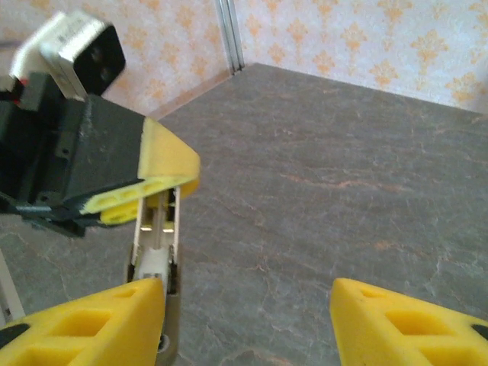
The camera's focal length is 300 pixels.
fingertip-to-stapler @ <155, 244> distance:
79 millimeters.
